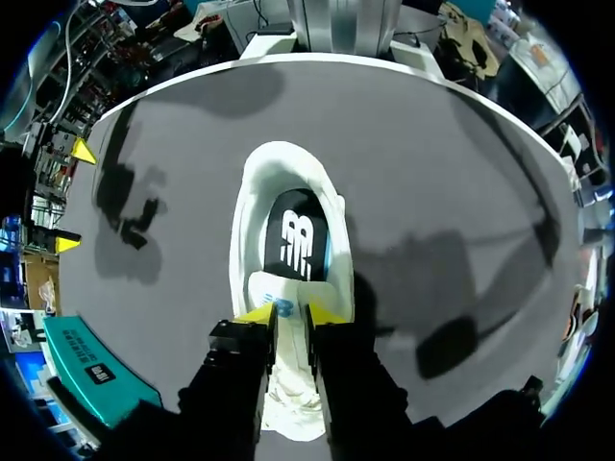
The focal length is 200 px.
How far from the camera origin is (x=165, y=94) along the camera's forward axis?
311mm

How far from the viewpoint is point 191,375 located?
205mm

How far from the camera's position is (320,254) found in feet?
0.472

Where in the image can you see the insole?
(297, 241)

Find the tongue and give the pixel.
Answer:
(286, 309)

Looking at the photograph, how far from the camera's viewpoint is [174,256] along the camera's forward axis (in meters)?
0.236

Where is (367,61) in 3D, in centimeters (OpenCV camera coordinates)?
(12.3, -29.7, 25.6)

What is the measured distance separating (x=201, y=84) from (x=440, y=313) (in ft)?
1.778

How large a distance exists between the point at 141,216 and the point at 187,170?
0.113 metres

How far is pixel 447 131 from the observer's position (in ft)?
0.707

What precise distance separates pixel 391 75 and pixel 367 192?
0.234 metres

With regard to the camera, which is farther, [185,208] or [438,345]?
[185,208]

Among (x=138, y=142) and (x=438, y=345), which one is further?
(x=138, y=142)

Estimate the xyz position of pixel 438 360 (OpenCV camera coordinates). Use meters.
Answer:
(0.177, 0.167, 0.169)

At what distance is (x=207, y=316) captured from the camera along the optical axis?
217 mm

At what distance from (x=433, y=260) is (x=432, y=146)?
5.98 inches

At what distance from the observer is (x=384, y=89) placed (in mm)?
239

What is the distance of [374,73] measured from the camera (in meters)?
0.247

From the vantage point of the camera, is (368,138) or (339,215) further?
(368,138)
